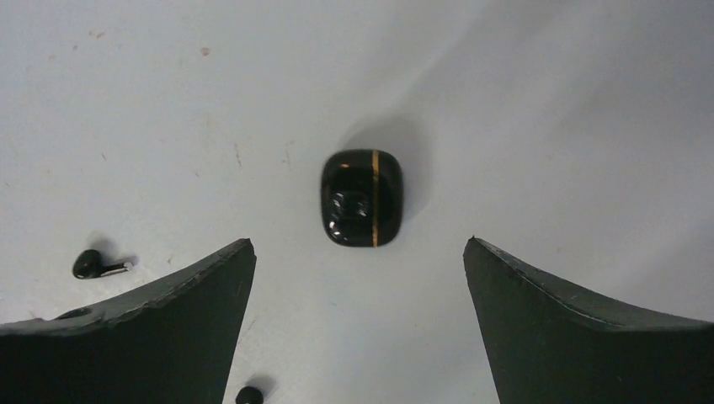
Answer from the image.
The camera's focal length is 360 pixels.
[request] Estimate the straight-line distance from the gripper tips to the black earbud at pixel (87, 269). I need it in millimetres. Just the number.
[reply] 179
